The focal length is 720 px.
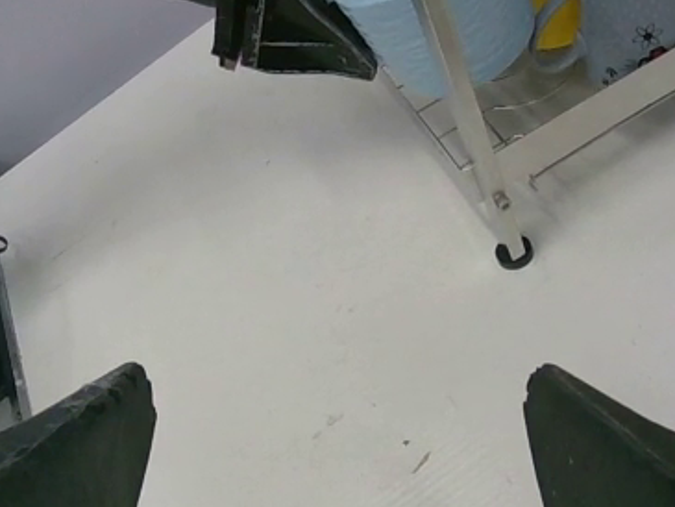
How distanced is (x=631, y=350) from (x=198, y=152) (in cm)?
44.6

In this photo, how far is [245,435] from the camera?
469 mm

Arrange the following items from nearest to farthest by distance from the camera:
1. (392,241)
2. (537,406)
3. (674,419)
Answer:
1. (537,406)
2. (674,419)
3. (392,241)

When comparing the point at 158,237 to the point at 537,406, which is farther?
the point at 158,237

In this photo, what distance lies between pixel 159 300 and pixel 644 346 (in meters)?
0.370

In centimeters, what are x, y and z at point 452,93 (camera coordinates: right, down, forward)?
(5.7, -7.9, 36.3)

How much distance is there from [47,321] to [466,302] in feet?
1.263

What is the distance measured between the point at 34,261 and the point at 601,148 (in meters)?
0.525

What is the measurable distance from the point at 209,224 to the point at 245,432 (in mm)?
211

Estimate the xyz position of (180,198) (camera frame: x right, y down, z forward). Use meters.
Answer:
(-0.143, -0.049, 0.661)

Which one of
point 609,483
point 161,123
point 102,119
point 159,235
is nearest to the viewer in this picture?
point 609,483

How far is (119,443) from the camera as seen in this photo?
12.5 centimetres

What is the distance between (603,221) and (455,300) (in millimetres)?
105

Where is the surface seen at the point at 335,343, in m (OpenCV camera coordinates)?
(-0.001, 0.061, 0.484)

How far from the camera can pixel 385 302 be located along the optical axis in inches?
19.18

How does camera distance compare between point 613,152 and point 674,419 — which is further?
point 613,152

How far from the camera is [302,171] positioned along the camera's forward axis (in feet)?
1.998

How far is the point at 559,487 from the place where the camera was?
0.125 m

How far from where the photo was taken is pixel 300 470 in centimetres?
43.5

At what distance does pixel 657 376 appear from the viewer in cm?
37.8

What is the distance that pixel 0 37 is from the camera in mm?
834

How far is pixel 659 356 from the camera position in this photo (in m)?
0.384

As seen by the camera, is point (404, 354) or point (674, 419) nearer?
point (674, 419)
